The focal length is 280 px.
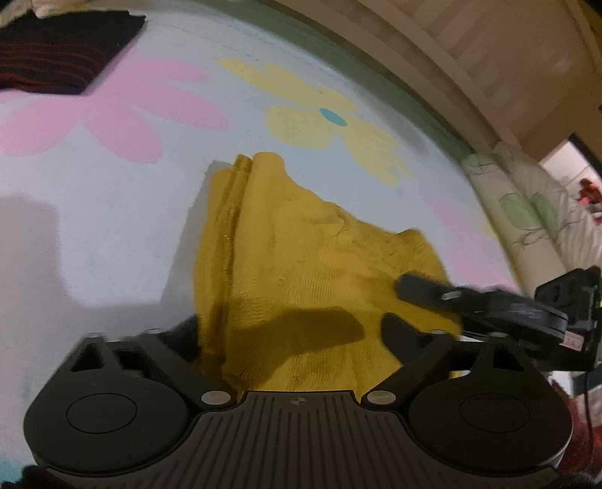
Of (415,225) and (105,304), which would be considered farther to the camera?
(415,225)

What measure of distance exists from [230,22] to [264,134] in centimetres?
39.3

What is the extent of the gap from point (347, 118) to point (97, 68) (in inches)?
13.63

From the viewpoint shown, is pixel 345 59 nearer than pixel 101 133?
No

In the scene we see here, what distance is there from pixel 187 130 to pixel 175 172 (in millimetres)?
52

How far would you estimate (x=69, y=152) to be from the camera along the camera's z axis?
0.13 meters

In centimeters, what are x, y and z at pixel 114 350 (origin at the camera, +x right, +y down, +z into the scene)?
(-6.1, 3.2, 7.6)

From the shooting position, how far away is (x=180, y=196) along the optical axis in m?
0.16

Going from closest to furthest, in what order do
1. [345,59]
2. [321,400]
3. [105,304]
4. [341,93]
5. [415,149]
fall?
[321,400], [105,304], [341,93], [415,149], [345,59]

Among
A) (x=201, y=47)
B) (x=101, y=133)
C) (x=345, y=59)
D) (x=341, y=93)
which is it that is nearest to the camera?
(x=101, y=133)

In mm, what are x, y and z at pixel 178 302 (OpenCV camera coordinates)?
(-59, 24, 130)

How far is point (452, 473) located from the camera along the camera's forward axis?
0.114 ft

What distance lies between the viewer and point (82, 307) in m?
0.10

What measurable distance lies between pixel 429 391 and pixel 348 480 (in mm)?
34

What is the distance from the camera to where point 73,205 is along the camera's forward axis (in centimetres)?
11.8

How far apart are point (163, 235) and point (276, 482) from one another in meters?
0.14

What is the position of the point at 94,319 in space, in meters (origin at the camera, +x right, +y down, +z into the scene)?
(-0.092, 0.029, 0.101)

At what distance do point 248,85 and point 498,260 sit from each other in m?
0.56

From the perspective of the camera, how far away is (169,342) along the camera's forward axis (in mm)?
91

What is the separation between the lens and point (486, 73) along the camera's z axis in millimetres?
721

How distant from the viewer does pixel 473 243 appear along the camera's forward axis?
427 mm

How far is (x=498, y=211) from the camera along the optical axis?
1.900ft

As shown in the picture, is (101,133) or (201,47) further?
(201,47)
